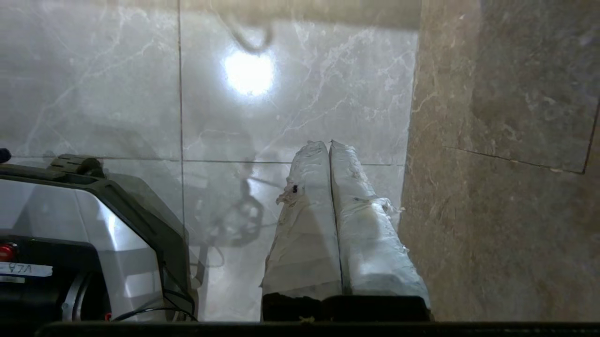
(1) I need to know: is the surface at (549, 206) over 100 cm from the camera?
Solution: No
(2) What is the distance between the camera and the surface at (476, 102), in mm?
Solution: 549 mm
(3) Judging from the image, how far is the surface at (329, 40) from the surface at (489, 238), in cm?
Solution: 53.6 cm
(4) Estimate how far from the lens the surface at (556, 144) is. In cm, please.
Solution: 40.5 cm
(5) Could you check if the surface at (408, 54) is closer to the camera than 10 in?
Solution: No
